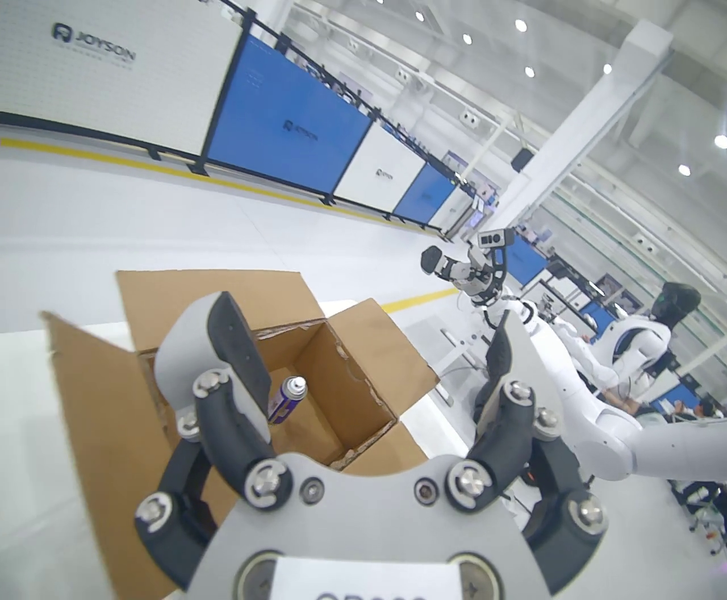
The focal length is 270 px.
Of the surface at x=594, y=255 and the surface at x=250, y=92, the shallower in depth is the surface at x=250, y=92.
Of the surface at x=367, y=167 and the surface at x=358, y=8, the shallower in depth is the surface at x=367, y=167.
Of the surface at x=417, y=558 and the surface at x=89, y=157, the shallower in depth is the surface at x=417, y=558.
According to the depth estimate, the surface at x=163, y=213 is 1.6 meters from the camera.
